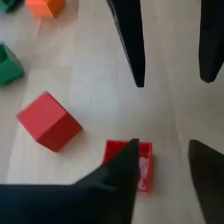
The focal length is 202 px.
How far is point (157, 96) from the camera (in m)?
0.177
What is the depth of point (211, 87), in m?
0.174
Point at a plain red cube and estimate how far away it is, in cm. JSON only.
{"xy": [50, 121], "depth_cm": 14.4}
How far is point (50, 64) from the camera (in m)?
0.212
